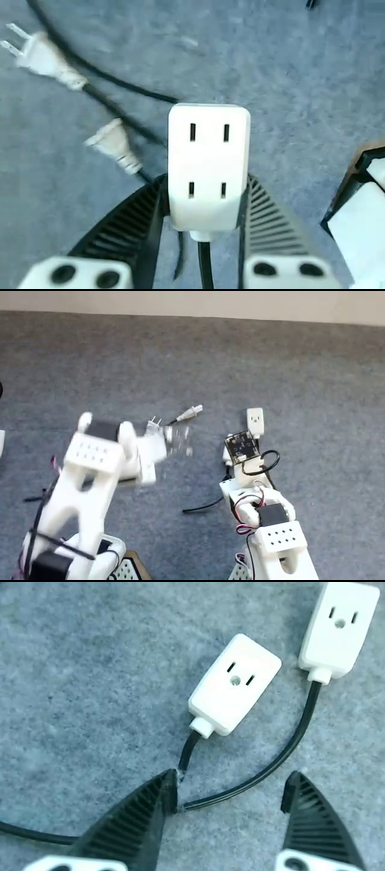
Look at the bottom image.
Of the spot at pixel (312, 728) and the spot at pixel (43, 813), which is a longer way from the camera? Tell me briefly.
=> Looks like the spot at pixel (312, 728).
From the camera, how far is the spot at pixel (274, 824)? Tell me briefly.
=> 14.9cm from the camera.
Guess how far the spot at pixel (269, 701) is from the lens. Tell me briefly.
=> Roughly 16.2cm from the viewpoint.
Is the spot at pixel (96, 727) less than 20cm from the camera?
=> yes
For the log: distance between the spot at pixel (269, 701) and the spot at pixel (43, 813)? Tell me briefly.
=> roughly 13.7cm
does the spot at pixel (172, 684) exceed 9cm in distance from the camera
=> yes
Measure the straight-line distance from the spot at pixel (274, 824) to the spot at pixel (96, 727). Tell me briefly.
=> approx 11.1cm
Any idea how far the spot at pixel (172, 684) is from the spot at pixel (40, 780)? Tell me briefly.
=> 8.7cm or so.
